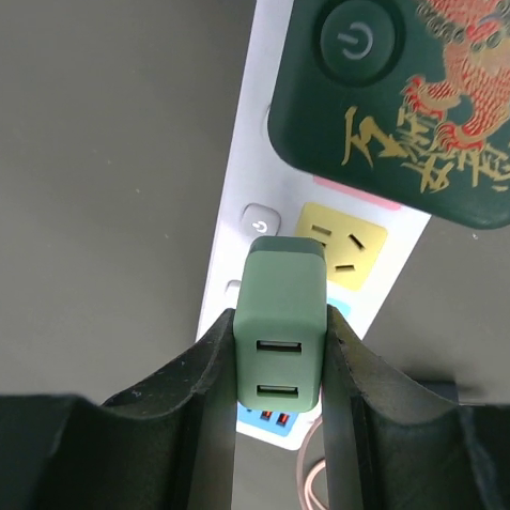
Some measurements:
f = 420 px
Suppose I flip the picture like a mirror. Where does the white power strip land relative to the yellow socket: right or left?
Right.
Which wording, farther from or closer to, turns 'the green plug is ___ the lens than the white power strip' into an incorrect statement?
Farther from.
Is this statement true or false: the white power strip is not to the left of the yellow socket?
False.
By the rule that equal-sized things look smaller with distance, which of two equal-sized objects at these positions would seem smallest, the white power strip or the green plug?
The white power strip.
